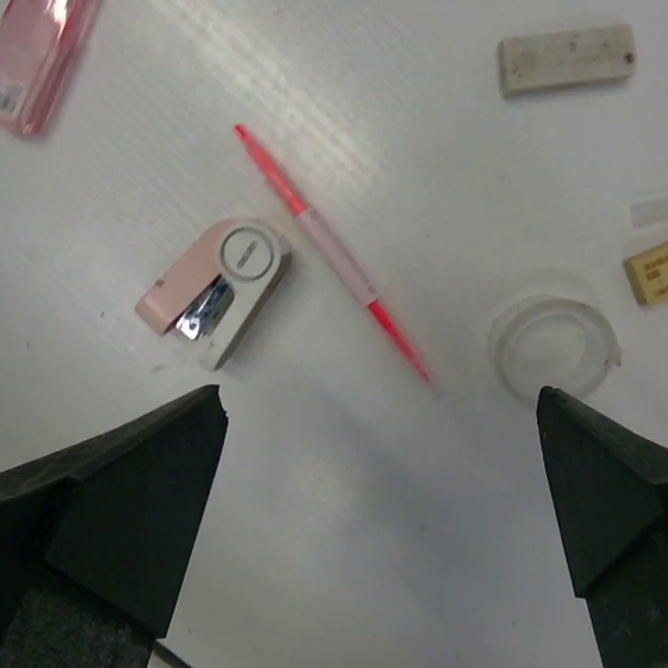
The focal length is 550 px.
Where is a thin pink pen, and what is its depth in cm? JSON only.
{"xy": [334, 256], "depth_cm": 23.7}
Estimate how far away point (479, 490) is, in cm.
26.5
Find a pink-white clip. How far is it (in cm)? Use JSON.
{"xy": [215, 291], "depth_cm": 22.2}
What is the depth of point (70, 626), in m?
0.081
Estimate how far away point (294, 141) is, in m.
0.232
